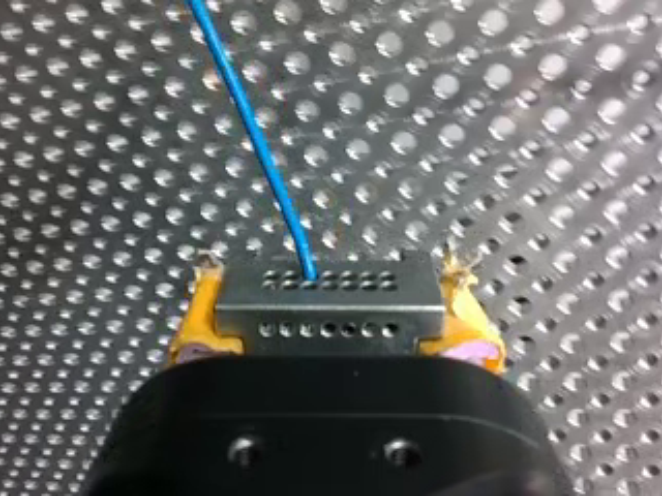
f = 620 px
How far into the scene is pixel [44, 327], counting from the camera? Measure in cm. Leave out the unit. 37.1
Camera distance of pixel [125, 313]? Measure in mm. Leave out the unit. 349
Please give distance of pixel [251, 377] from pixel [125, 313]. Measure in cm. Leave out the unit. 28.5
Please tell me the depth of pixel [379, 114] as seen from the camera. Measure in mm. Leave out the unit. 265
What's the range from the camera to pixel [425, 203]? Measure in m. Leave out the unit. 0.273
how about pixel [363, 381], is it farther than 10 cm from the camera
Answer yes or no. No.
